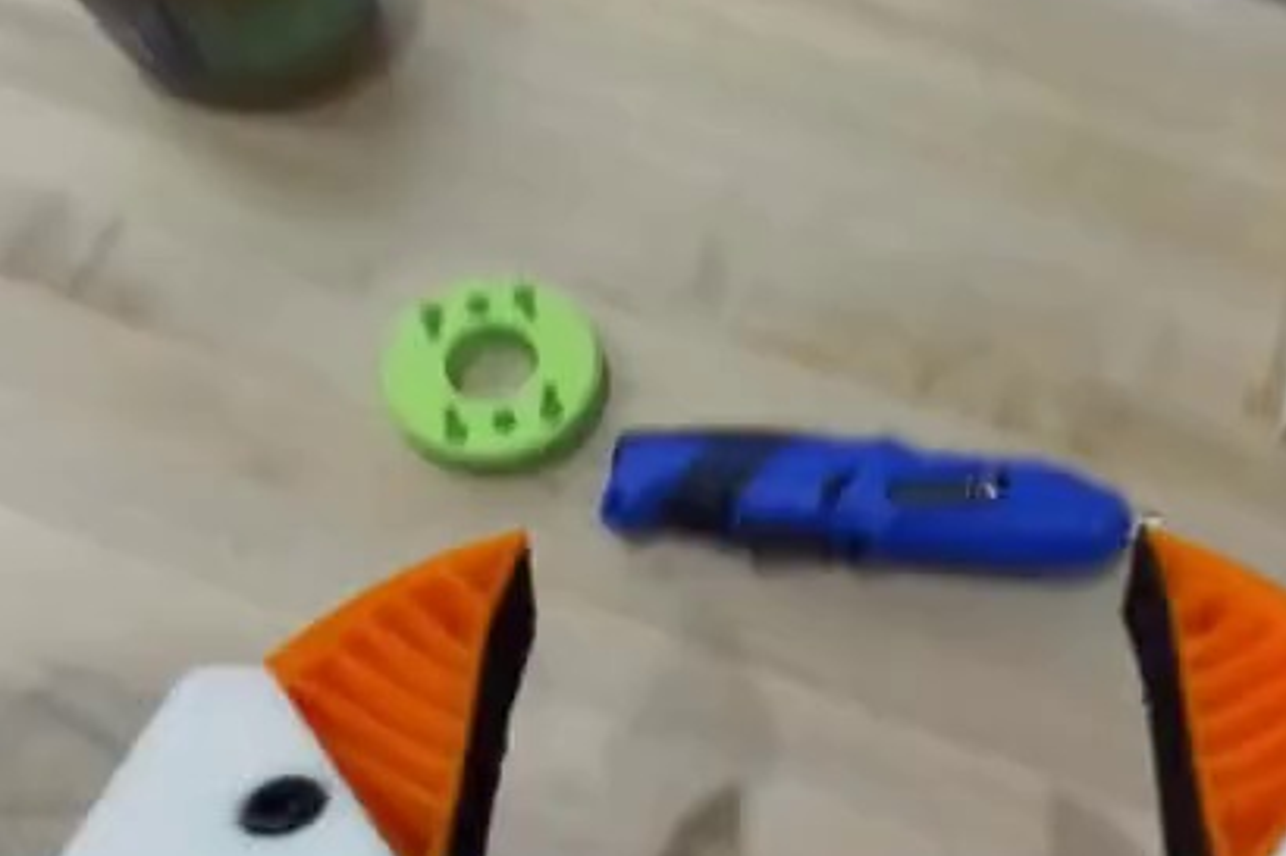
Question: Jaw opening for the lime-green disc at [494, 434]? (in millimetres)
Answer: 89

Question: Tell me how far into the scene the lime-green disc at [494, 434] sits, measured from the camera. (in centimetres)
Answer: 46.0

